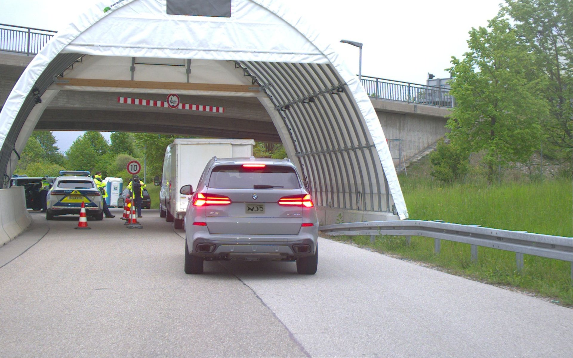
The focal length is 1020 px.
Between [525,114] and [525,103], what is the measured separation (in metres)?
1.76

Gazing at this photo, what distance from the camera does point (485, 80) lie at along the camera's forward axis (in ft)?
118

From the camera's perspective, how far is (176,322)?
1024cm

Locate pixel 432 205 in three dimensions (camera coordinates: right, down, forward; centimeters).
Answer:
(395, 79, 2726)

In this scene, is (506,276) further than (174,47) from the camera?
No

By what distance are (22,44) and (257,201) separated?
97.4 feet

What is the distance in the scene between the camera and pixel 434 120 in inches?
2279

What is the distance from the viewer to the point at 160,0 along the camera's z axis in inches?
987

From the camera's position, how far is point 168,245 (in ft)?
70.1

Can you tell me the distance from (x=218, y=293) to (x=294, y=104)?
22056 millimetres

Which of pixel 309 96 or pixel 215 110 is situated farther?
pixel 215 110

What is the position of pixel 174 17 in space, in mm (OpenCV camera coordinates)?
(-2714, -3855, 25137)

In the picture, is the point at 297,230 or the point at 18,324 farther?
the point at 297,230

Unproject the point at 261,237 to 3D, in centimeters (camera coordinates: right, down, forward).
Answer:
(-32, 86, 1437)

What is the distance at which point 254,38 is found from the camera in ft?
83.7

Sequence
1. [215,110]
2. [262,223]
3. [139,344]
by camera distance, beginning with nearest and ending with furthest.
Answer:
[139,344] → [262,223] → [215,110]

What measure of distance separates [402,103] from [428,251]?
35.2 m

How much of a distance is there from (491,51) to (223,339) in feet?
96.2

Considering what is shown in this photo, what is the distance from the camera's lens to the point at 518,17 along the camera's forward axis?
37.0m

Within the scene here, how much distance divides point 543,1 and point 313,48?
65.6 feet

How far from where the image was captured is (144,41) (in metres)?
25.0

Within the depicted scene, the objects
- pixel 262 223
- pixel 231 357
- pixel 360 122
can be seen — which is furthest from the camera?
pixel 360 122

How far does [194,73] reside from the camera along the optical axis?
35291 mm
